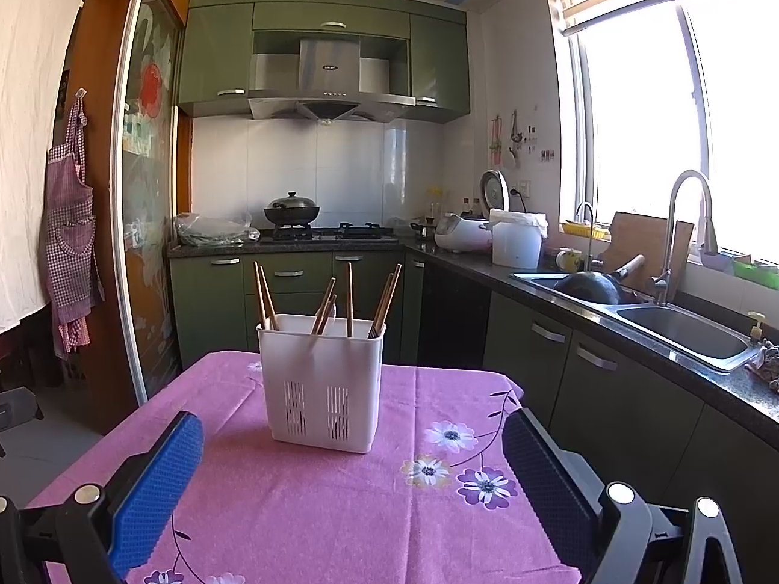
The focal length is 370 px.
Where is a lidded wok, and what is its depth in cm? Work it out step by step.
Position in the image: (291, 210)
Edges: (264, 211), (319, 208)
Size in the image = sqrt((319 - 264)^2 + (211 - 208)^2) = 55 px
Real size: about 31.2 cm
Depth = focal length * real size / size in the image = 370 * 31.2 / 55 = 209.9 cm
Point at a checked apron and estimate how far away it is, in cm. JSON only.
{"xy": [69, 242], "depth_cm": 109.5}
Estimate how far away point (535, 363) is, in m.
0.936
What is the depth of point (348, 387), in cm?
41.4
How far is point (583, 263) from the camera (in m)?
1.248
